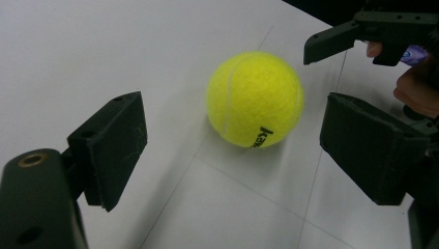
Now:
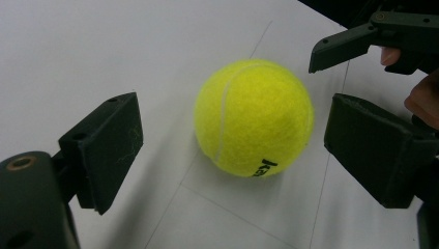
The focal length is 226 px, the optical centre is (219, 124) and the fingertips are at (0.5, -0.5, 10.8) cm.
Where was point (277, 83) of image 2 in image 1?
[271, 67]
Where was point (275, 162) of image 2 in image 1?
[271, 129]
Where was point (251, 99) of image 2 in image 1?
[250, 78]
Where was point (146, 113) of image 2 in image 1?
[165, 101]
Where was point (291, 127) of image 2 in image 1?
[282, 100]
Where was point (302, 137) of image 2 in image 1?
[293, 110]
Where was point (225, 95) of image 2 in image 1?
[230, 77]
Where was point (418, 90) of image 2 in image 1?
[403, 81]
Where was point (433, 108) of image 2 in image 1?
[416, 95]
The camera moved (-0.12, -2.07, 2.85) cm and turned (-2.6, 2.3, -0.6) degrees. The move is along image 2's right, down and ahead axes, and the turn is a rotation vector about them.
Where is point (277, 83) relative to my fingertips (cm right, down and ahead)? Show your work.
Match in image 1: (271, 67)
Lens distortion: small
With the camera's turn undone = (271, 67) rotated by (2.6, -2.3, 0.6) degrees = (263, 57)
Parallax in y = 57 - 83 = -26 px
Pixels from centre = 57 - 124 = -67 px
Depth = (focal length * move down - pixels from centre * move ahead) / parallax = (226 * (-2.07) - (-67) * 2.85) / (-26) = (-467.82 - (-190.95)) / (-26) = -276.87 / (-26) = 10.6 cm
Right of the camera = (x - centre x) * depth / focal length = (277 - 219) * 10.6 / 226 = 2.7 cm
Down from the camera = (y - centre y) * depth / focal length = (83 - 124) * 10.6 / 226 = -1.9 cm
Offset = (right, down, depth) - fingertips = (2.7, -1.9, 10.6) - (0.5, -0.5, 10.8) = (2.2, -1.4, -0.2) cm
Would closing now pinch that exact spot? maybe
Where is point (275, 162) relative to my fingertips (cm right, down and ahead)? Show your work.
Match in image 1: (271, 129)
Lens distortion: small
With the camera's turn undone = (271, 129) rotated by (2.6, -2.3, 0.6) degrees = (262, 119)
Parallax in y = 119 - 162 = -43 px
Pixels from centre = 119 - 124 = -5 px
Depth = (focal length * move down - pixels from centre * move ahead) / parallax = (226 * (-2.07) - (-5) * 2.85) / (-43) = (-467.82 - (-14.25)) / (-43) = -453.57 / (-43) = 10.5 cm
Right of the camera = (x - centre x) * depth / focal length = (275 - 219) * 10.5 / 226 = 2.6 cm
Down from the camera = (y - centre y) * depth / focal length = (162 - 124) * 10.5 / 226 = 1.8 cm
Offset = (right, down, depth) - fingertips = (2.6, 1.8, 10.5) - (0.5, -0.5, 10.8) = (2.1, 2.3, -0.3) cm
Would closing now pinch that exact spot? no
